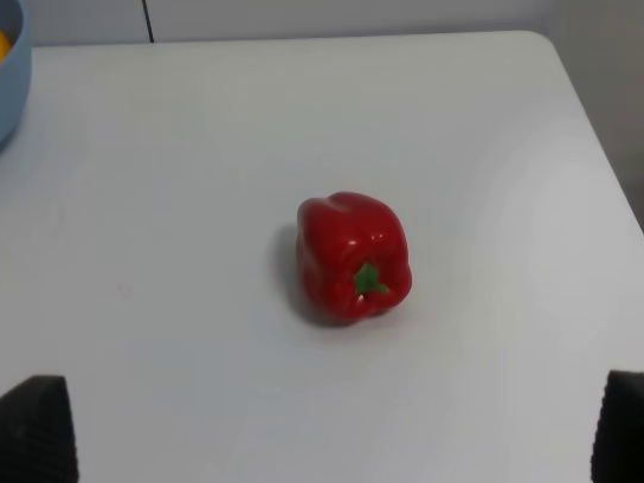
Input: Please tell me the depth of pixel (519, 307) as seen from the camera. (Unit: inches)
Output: 19.2
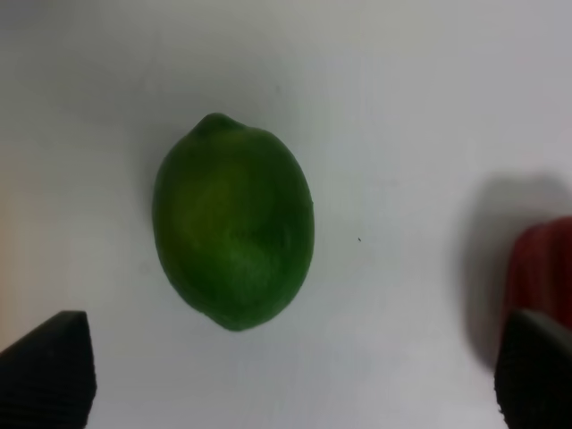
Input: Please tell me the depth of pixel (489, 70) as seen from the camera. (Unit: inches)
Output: 9.7
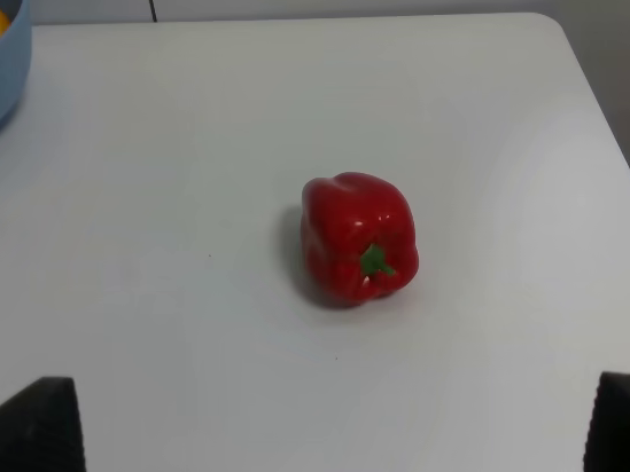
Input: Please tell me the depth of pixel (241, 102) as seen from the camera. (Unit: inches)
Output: 23.6
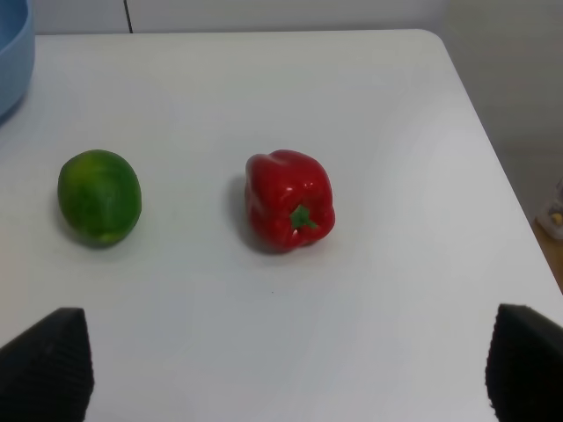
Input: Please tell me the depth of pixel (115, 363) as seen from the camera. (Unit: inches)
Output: 15.3
